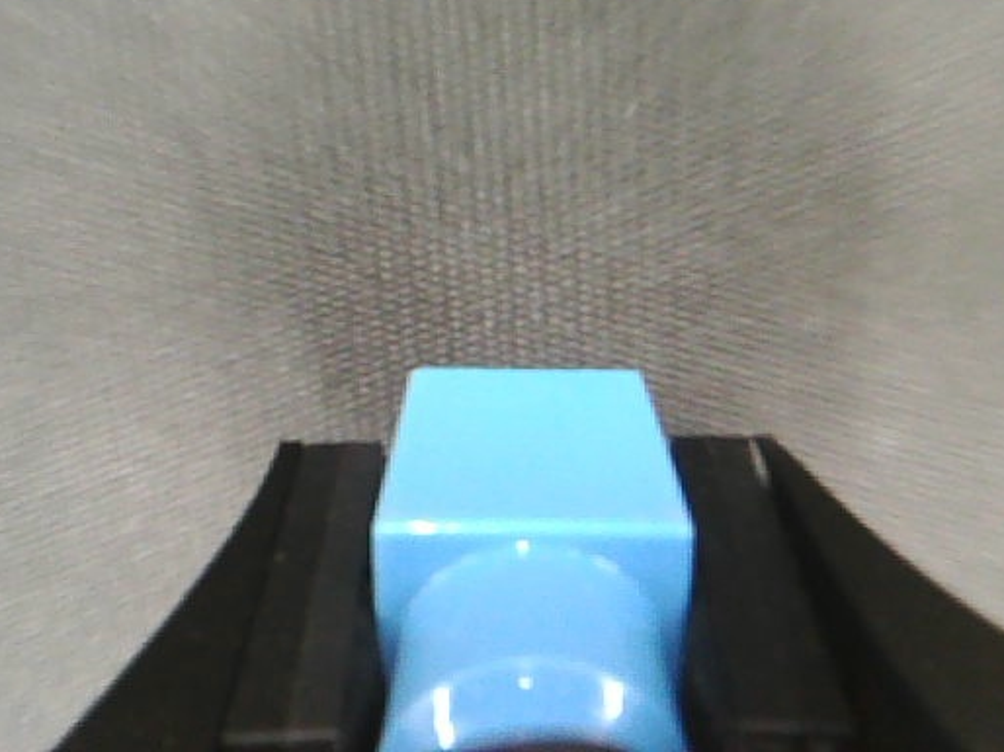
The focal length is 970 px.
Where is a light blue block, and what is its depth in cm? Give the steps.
Location: (534, 528)
Edges: (374, 560), (690, 560)
Apparent size = 690 - 374 = 316 px
Physical size ≈ 2.7 cm
Distance = focal length · physical size / apparent size = 970 · 2.7 / 316 = 8.3 cm
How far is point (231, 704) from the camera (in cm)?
7.2
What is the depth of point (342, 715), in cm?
7.0
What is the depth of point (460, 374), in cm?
11.0
